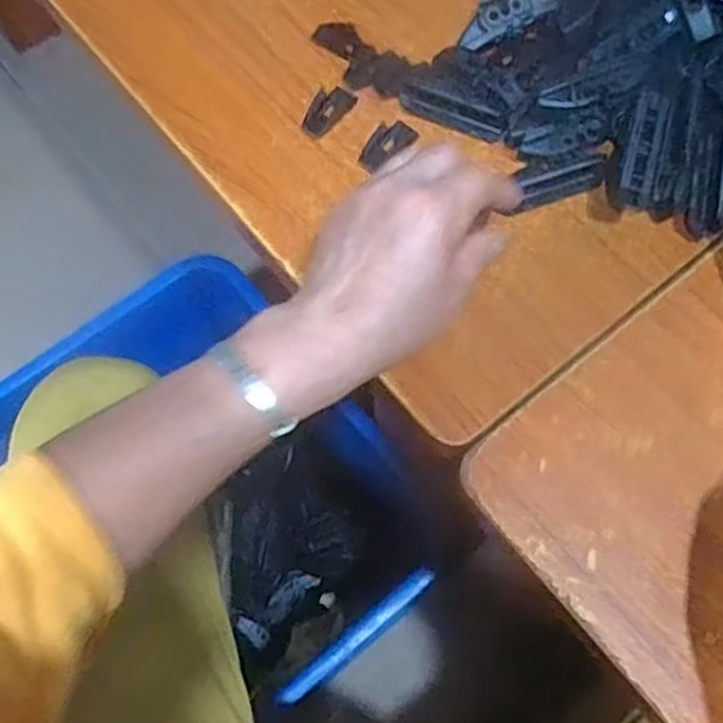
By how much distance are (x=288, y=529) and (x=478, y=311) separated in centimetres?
54.8

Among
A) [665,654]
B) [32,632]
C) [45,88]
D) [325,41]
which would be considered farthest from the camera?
[45,88]

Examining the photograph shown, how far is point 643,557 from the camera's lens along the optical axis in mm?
372

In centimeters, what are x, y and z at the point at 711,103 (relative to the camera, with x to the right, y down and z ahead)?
(20.3, -14.9, 42.7)

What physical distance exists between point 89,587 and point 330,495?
604 millimetres

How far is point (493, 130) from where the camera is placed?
18.53 inches

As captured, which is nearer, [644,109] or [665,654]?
[665,654]

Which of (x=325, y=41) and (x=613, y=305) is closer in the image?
(x=613, y=305)

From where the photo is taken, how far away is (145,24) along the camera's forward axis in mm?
524

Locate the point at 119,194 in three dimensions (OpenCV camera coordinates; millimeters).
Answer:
(-430, -297, 1324)

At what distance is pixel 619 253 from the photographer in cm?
44.1

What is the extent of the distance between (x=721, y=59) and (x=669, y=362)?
0.191 meters

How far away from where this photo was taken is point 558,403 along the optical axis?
1.324 ft

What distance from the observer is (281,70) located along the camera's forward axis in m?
0.499

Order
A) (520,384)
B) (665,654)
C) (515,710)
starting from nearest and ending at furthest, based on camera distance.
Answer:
(665,654), (520,384), (515,710)

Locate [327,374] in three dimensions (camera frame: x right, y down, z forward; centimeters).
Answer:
(-1.5, 0.6, 33.4)

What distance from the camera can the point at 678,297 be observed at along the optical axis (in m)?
0.427

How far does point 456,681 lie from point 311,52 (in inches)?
28.49

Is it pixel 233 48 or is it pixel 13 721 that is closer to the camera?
pixel 13 721

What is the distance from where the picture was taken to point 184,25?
0.520 meters

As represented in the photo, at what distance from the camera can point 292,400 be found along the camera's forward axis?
33.0 centimetres

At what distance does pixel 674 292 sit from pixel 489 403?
0.131 meters

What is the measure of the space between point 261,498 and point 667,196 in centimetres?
61.3
